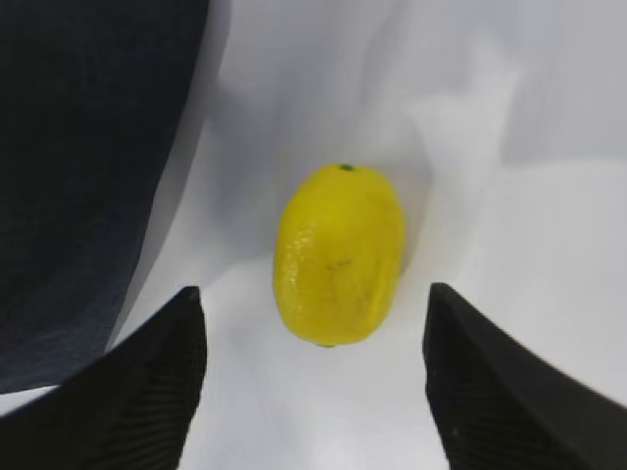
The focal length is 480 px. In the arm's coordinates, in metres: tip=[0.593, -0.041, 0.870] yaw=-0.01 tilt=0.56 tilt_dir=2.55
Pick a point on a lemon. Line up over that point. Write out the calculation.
Lemon: pixel (338, 257)
Going straight down, the gripper lands at: (384, 268)
Gap right in the image ≈ -0.013 m
Gap up in the image ≈ 0.005 m
Image right, in the arm's axes = (cos(yaw), sin(yaw)) = (cos(-0.01), sin(-0.01)) = (1.000, -0.010)
Image up, in the arm's axes = (-sin(yaw), cos(yaw)) = (0.010, 1.000)
Move = gap right * image right + gap up * image up = -0.013 * (1.000, -0.010) + 0.005 * (0.010, 1.000) = (-0.013, 0.005) m
Goal = tip + move = (0.593, -0.041) + (-0.013, 0.005) = (0.580, -0.036) m
Length of the move = sqrt((-0.013)^2 + 0.005^2) = 0.014 m
Lined up already (within 0.02 m)? 0.014 < 0.02, so yes
